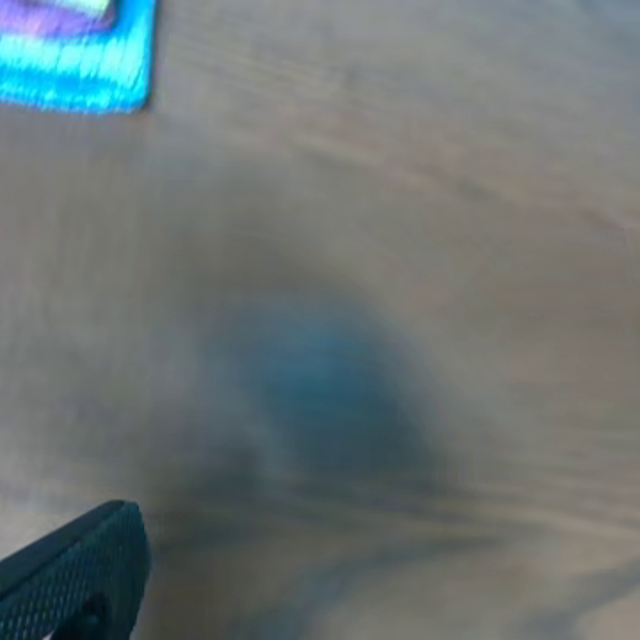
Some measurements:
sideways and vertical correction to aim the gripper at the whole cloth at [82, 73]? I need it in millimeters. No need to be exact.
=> left 139, then up 59
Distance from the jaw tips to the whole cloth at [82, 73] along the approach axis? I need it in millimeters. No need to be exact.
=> 202
